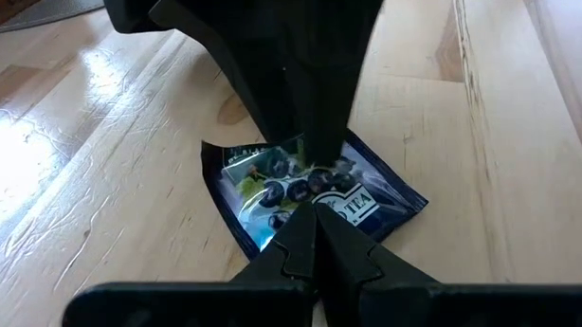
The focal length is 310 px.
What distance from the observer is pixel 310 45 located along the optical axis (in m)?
0.098

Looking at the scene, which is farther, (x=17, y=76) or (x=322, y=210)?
(x=17, y=76)

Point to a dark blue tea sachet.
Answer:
(298, 188)

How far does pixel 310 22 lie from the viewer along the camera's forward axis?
0.094 metres

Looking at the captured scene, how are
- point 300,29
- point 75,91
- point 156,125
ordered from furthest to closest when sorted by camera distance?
1. point 75,91
2. point 156,125
3. point 300,29

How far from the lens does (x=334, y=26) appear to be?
0.096 m

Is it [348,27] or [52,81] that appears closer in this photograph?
[348,27]

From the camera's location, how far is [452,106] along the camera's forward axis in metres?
0.210

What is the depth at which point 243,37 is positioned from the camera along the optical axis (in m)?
0.115

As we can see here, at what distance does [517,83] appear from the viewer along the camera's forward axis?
0.215m

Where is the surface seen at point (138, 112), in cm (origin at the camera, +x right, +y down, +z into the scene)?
(-10.9, -3.7, 21.9)

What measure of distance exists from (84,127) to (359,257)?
0.222 meters

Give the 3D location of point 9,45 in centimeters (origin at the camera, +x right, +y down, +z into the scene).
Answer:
(-25.5, -10.6, 27.5)

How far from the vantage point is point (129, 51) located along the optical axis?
25.7 cm

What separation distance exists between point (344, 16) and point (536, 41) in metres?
0.228

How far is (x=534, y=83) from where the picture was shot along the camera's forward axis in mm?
213

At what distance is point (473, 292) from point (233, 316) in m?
0.027

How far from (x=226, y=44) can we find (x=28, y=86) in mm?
225
